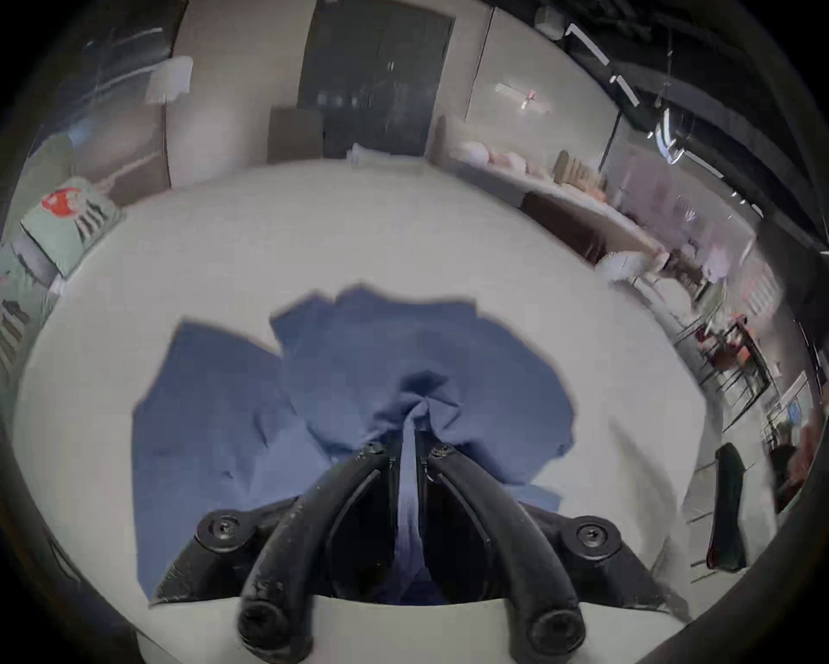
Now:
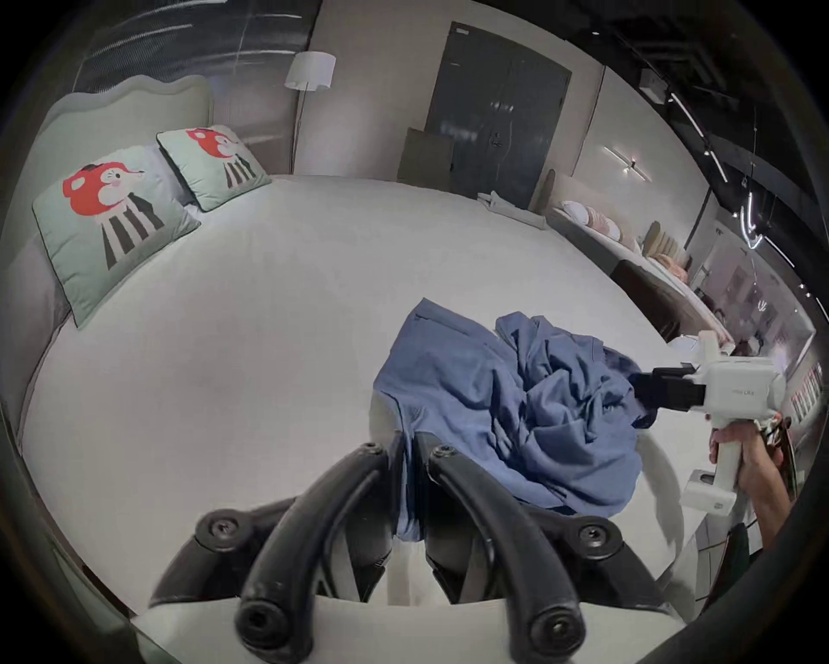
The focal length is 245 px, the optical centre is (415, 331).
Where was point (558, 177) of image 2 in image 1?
[450, 121]
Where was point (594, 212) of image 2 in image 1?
[494, 149]
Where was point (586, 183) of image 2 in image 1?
[482, 123]
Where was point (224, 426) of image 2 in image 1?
out of view
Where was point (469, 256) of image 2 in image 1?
[284, 231]
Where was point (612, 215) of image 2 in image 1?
[514, 149]
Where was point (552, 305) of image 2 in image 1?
[398, 260]
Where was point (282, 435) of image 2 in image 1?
out of view
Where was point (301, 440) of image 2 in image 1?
out of view
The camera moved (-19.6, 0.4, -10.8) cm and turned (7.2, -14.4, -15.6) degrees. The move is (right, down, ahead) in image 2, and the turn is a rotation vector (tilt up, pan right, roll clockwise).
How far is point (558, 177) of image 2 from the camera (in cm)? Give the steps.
In image 1: (450, 121)
Lens distortion: too large to triangulate
Depth ~ 217.1 cm
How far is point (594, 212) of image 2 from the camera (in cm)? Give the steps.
In image 1: (494, 149)
Lens distortion: too large to triangulate
Depth ~ 214.5 cm
